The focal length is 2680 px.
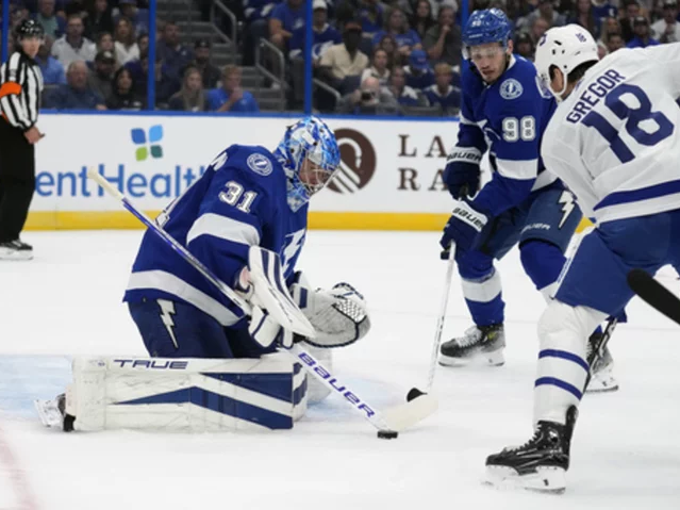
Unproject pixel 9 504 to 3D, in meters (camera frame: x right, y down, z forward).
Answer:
(-0.66, 0.50, 5.33)

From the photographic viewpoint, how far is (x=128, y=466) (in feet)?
19.6

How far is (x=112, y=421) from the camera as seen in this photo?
6.61 meters

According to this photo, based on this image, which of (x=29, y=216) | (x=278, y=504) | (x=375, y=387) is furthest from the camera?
(x=29, y=216)

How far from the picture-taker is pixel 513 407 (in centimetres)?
773

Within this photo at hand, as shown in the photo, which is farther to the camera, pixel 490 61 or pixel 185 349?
pixel 490 61

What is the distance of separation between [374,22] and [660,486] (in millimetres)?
14152

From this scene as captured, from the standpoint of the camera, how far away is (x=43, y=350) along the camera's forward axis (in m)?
9.07

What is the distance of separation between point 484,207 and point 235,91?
33.6 feet

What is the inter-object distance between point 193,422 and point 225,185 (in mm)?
594

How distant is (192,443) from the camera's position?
6448 mm

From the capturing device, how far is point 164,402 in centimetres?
662

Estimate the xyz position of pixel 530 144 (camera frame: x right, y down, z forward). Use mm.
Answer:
(602, -350, 8479)

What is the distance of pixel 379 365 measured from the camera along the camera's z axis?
8.92m

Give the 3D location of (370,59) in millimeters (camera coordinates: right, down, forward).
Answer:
(227, -1439, 19704)

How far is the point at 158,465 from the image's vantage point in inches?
237

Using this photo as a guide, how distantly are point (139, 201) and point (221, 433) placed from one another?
10.9 meters

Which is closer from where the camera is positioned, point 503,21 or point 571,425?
point 571,425

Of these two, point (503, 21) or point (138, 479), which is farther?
point (503, 21)

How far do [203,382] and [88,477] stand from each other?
834 millimetres

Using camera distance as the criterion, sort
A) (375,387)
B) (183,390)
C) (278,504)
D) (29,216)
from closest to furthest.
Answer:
(278,504), (183,390), (375,387), (29,216)

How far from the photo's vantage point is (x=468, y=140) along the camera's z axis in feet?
30.1

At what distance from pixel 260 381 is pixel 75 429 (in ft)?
1.55
